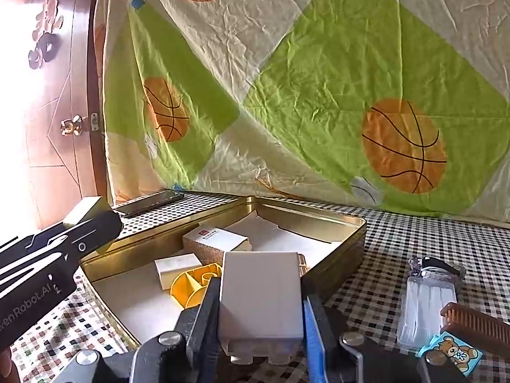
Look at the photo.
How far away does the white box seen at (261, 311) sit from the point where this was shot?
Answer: 3.9 in
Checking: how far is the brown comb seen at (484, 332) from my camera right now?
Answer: 5.9 in
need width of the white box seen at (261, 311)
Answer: 1.2 in
